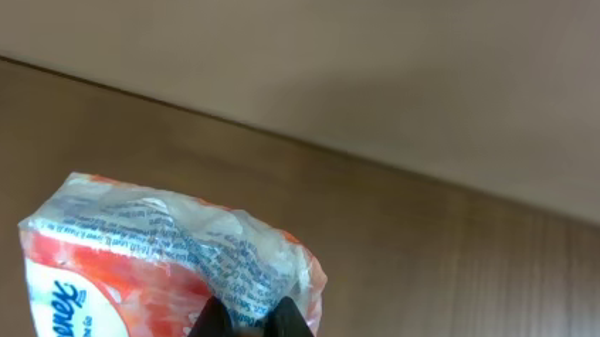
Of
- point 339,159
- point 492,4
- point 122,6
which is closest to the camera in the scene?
point 492,4

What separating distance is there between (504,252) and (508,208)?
35 millimetres

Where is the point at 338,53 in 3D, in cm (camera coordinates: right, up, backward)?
(2.2, 6.8, -27.2)

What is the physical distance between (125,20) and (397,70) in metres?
0.181

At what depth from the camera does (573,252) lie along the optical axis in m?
0.348

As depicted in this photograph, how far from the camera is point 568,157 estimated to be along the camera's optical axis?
0.297 meters

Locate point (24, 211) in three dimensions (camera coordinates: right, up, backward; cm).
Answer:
(-20.5, -3.3, -32.5)

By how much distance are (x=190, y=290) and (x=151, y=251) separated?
0.011 metres

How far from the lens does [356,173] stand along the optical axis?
364 mm

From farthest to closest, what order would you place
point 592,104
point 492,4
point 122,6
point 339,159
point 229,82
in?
point 339,159 → point 229,82 → point 122,6 → point 592,104 → point 492,4

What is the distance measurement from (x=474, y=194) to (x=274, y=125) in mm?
160

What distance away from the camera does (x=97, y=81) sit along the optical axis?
37.9cm

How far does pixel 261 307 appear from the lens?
0.278ft

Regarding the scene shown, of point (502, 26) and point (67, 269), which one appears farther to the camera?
point (502, 26)

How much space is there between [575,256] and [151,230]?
0.341m

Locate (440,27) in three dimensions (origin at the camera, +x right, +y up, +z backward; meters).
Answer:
(0.070, 0.071, -0.237)

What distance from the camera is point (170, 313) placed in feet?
0.312

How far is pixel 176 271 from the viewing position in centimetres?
9.2

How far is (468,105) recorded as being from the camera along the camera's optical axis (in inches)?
11.18

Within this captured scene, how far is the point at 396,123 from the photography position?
32.1cm

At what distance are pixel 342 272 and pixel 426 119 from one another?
4.64 inches

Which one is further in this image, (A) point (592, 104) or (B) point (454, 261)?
(B) point (454, 261)
